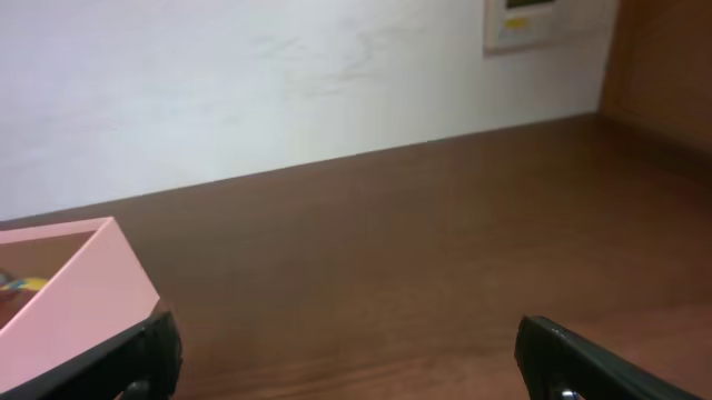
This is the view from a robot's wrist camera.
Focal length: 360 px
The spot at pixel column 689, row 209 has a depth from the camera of 0.394 metres.
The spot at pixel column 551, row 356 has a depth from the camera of 0.080 metres.
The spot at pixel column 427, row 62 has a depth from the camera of 0.568 metres.
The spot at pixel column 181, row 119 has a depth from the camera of 0.559 metres.
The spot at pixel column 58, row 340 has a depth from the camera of 0.250 metres.
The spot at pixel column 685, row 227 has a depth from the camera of 0.370 metres.
